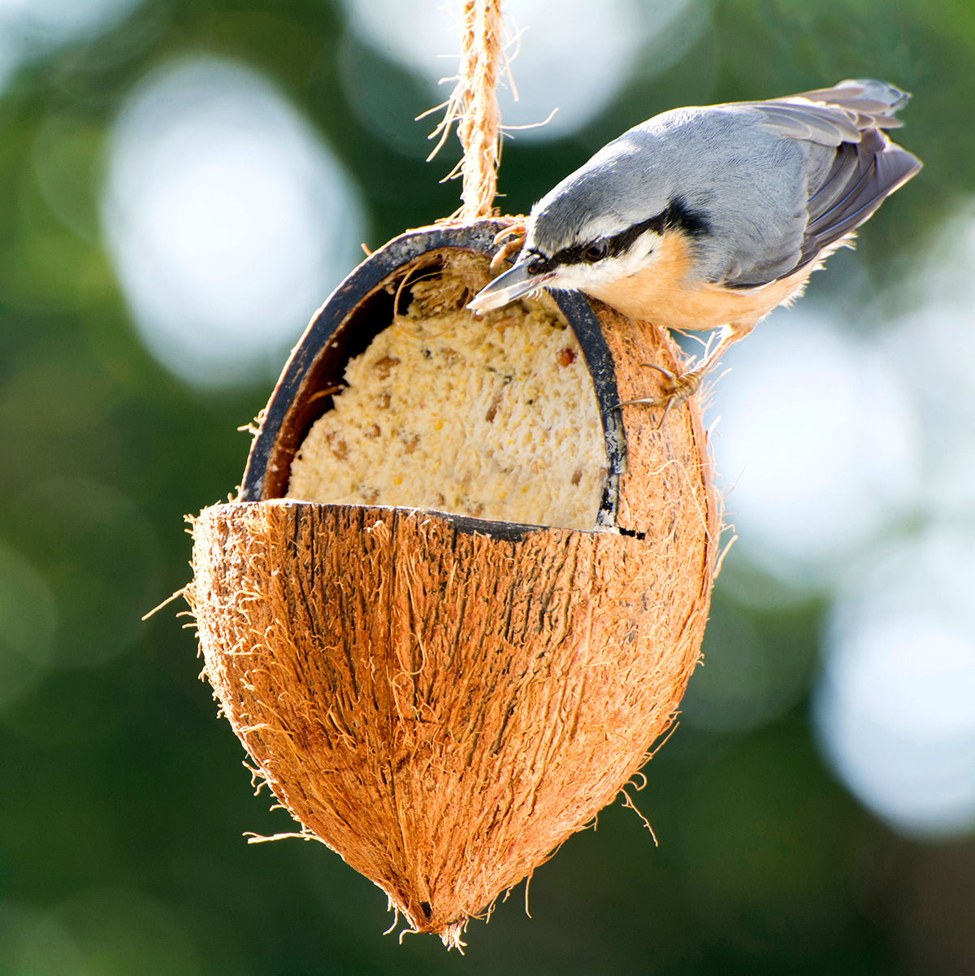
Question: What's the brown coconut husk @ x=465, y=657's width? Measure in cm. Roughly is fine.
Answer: 11

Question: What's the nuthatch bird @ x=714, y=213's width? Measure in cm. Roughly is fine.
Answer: 5

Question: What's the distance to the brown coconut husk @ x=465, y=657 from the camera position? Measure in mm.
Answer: 301

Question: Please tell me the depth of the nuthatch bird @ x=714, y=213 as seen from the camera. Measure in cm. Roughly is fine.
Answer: 34

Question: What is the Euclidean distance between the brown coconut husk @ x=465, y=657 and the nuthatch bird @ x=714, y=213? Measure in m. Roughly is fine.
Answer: 0.12

